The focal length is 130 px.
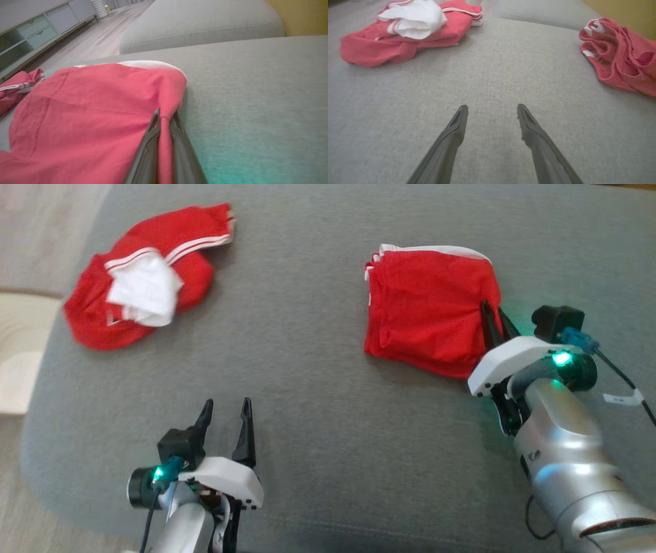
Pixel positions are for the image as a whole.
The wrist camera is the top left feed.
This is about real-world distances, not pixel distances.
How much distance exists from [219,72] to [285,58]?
8.5 cm

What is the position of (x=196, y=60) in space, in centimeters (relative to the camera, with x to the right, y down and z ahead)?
(5.1, -6.6, 19.8)

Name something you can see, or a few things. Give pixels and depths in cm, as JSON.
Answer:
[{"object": "grey cushion", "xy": [256, 97], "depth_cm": 12.3}, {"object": "red garment", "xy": [89, 110], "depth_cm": 11.3}]

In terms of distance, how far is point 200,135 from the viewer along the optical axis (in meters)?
0.112

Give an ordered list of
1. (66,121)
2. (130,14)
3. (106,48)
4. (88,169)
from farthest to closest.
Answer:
1. (130,14)
2. (106,48)
3. (66,121)
4. (88,169)

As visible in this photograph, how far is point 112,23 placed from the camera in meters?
2.169

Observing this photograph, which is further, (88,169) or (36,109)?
(36,109)

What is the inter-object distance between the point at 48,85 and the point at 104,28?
2463 mm

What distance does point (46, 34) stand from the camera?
1.701 m

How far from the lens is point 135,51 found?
44.7 centimetres

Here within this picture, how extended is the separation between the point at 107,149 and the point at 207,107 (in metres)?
0.097

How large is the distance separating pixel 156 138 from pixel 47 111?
4.34 inches

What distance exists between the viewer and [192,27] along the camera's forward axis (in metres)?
0.380

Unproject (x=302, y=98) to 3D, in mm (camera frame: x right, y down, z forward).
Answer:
(128, -3, 110)

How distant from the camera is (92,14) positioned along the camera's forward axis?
245.1 cm

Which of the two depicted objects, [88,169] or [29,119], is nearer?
[88,169]

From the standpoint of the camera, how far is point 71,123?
0.350 feet

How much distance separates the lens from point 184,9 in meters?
0.445
